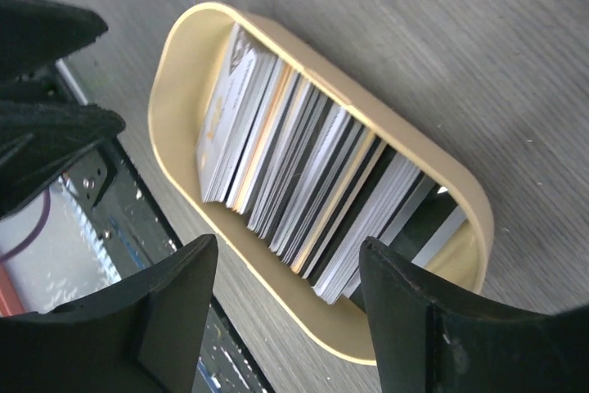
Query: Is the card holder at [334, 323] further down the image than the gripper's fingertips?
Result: yes
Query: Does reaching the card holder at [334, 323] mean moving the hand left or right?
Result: right
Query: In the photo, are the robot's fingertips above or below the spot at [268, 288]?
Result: above
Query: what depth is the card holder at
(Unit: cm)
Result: 17.7 cm
